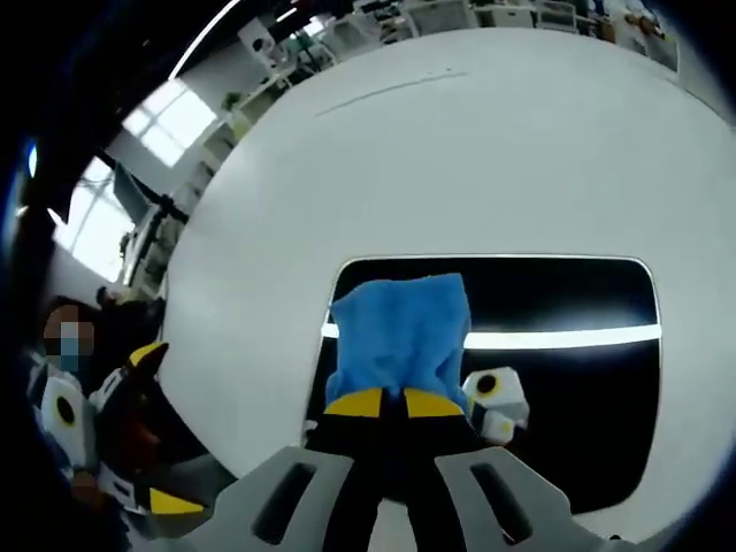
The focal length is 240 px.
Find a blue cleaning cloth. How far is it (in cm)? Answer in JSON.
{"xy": [403, 328], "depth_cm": 11.3}
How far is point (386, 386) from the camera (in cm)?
10.3
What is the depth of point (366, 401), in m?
0.092
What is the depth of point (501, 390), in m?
0.109
